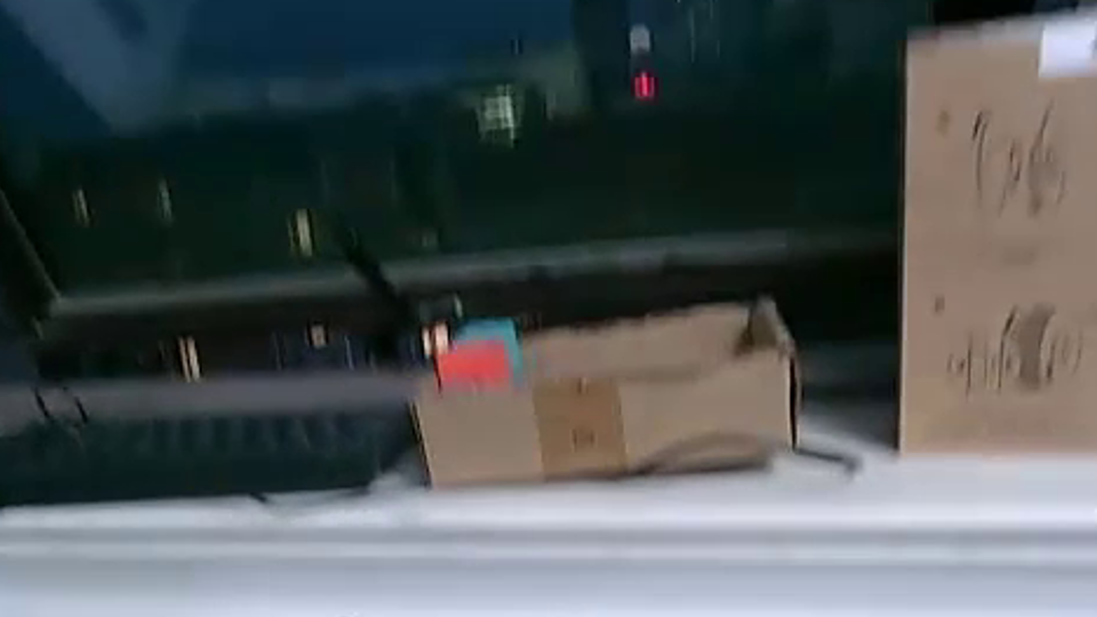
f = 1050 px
Operator: longest dimension the box located at (692, 388)
Use cm.
Robot: 18.9
